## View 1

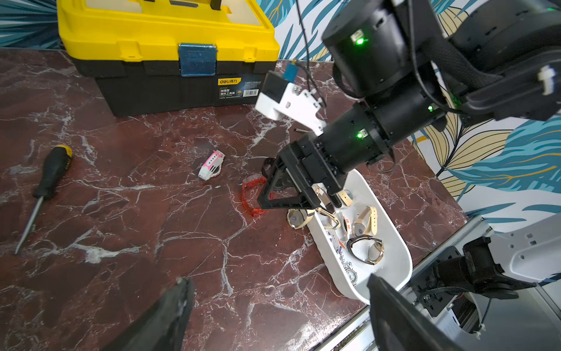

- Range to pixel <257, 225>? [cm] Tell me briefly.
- Roughly 38.5 cm.
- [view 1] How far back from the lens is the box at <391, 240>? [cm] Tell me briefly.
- Close to 41.6 cm.
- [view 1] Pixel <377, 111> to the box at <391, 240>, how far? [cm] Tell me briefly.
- Best guess: 32.9 cm.
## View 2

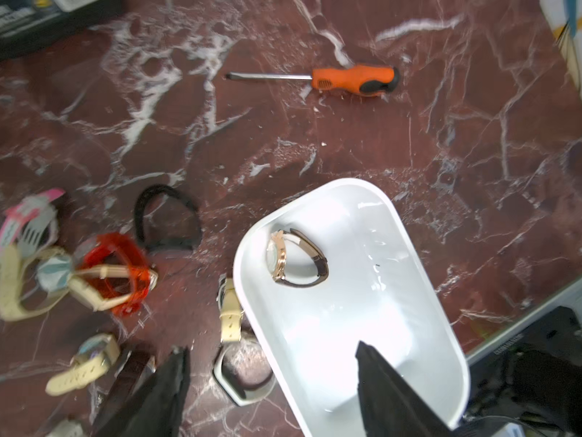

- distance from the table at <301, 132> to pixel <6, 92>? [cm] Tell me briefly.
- Looks like 31.8 cm.
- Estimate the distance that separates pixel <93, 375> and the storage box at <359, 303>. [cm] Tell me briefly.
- Around 26.5 cm.
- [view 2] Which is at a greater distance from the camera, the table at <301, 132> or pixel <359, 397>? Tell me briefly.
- It would be the table at <301, 132>.
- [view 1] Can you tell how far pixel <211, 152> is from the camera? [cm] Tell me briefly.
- About 43.2 cm.
